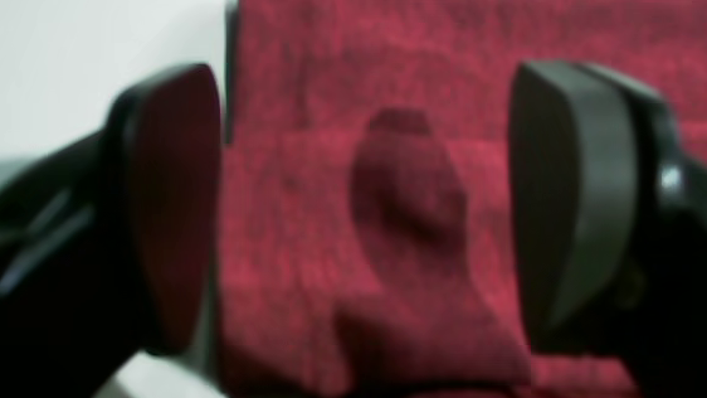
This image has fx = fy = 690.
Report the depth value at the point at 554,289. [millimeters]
Maybe 86 millimeters.
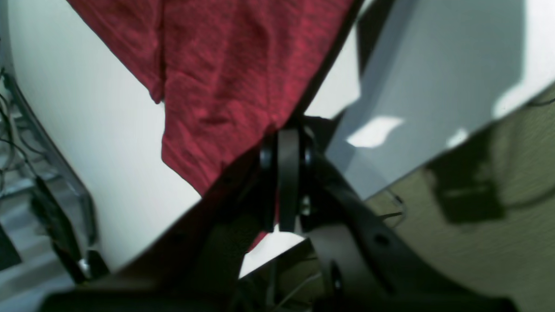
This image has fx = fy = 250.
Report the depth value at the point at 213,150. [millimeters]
Maybe 187 millimeters.
